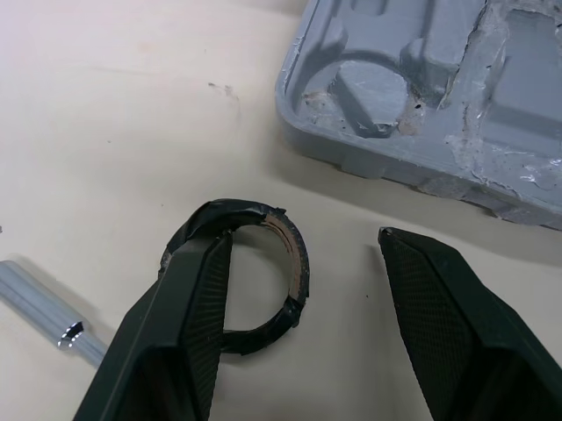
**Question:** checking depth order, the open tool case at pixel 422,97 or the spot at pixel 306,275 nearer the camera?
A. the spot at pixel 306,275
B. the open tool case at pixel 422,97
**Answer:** A

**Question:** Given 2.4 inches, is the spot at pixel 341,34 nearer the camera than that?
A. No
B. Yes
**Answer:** A

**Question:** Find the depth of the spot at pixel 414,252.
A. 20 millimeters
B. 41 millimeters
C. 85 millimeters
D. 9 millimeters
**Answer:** C

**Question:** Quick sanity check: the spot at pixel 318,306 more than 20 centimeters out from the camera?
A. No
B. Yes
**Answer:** A

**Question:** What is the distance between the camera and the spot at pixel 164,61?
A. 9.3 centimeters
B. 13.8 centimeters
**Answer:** B

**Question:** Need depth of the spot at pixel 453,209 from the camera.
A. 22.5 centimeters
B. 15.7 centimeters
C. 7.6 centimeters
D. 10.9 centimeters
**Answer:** D

